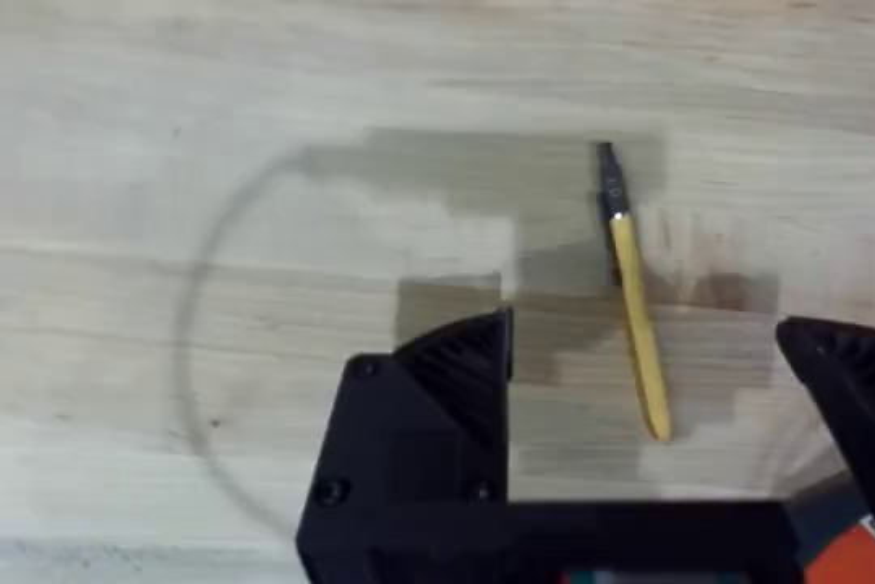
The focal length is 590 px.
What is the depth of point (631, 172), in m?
0.283
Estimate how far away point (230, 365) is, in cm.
27.8
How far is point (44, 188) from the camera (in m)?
0.265
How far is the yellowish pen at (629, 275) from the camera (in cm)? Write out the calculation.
Actual span ≈ 14.6 cm
Edges: (604, 143), (660, 440)
Span in the image = sqrt((660 - 604)^2 + (440 - 143)^2) = 302 px
Distance from the camera = focal length * actual span / span in the image = 590 * 14.6 / 302 = 28.5 cm
